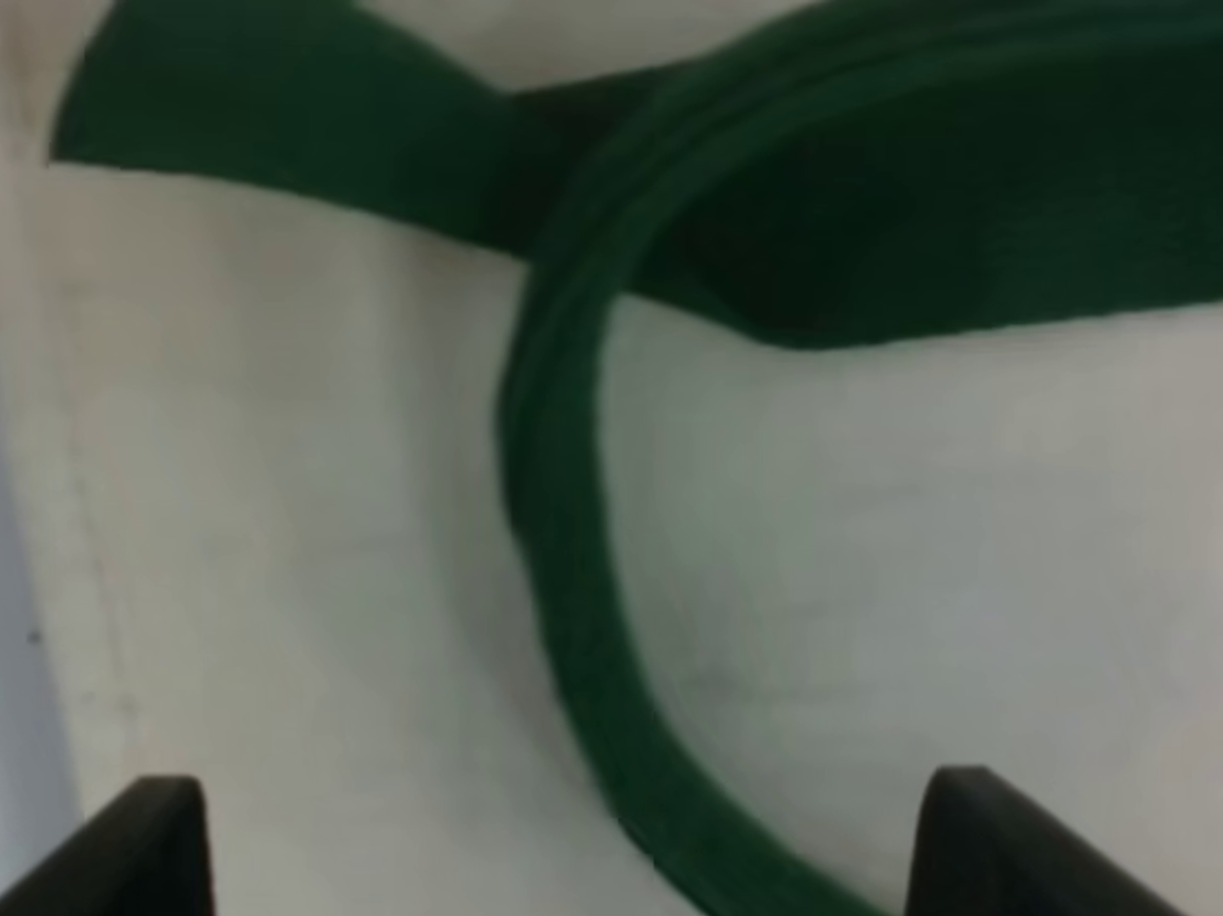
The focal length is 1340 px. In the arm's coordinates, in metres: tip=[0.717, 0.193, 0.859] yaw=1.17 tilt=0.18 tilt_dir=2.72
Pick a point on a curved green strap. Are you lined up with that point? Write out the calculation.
Curved green strap: at (565, 554)
Where the gripper would land: (539, 592)
Error right in the picture ≈ 0.004 m
Error up in the picture ≈ 0.007 m
Picture right, in the arm's axes = (cos(yaw), sin(yaw)) = (cos(1.17), sin(1.17)) = (0.390, 0.921)
Picture up, in the arm's axes = (-sin(yaw), cos(yaw)) = (-0.921, 0.390)
Move = error right × picture right + error up × picture up = 0.004 × (0.390, 0.921) + 0.007 × (-0.921, 0.390) = (-0.005, 0.006) m
Goal = tip + move = (0.717, 0.193) + (-0.005, 0.006) = (0.712, 0.199) m
Distance to move = √((-0.005)² + 0.006²) = 0.008 m
Lined up (within 0.02 m)? 0.008 < 0.02, so yes
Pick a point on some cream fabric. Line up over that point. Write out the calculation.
Cream fabric: at (314, 554)
Where the gripper would land: (539, 592)
Error right in the picture ≈ -0.036 m
Error up in the picture ≈ 0.006 m
Picture right, in the arm's axes = (cos(yaw), sin(yaw)) = (cos(1.17), sin(1.17)) = (0.390, 0.921)
Picture up, in the arm's axes = (-sin(yaw), cos(yaw)) = (-0.921, 0.390)
Move = error right × picture right + error up × picture up = -0.036 × (0.390, 0.921) + 0.006 × (-0.921, 0.390) = (-0.020, -0.031) m
Goal = tip + move = (0.717, 0.193) + (-0.020, -0.031) = (0.697, 0.162) m
Distance to move = √((-0.020)² + (-0.031)²) = 0.037 m
Already lined up (within 0.02 m)? 0.037 ≥ 0.02, so no
